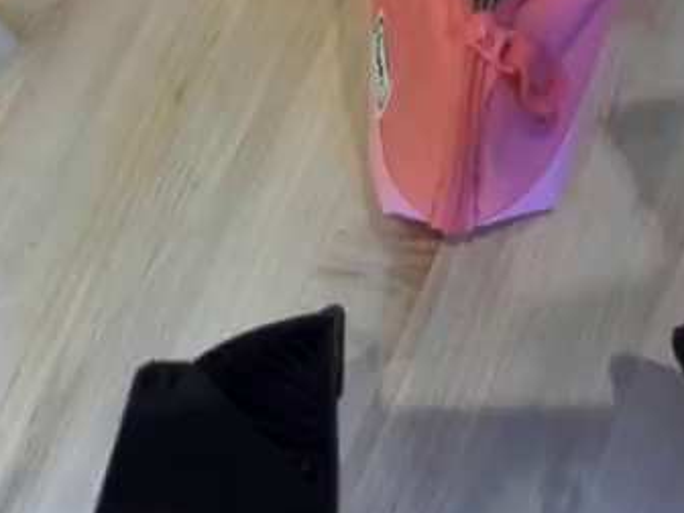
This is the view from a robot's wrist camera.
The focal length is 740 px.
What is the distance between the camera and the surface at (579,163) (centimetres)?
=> 32.0 centimetres
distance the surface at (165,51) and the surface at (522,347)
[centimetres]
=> 22.3 centimetres
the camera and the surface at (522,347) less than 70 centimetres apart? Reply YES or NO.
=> YES
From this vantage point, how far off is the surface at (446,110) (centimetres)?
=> 26.0 centimetres
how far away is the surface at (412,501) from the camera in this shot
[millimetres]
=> 293 millimetres
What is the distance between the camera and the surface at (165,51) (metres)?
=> 0.373 metres
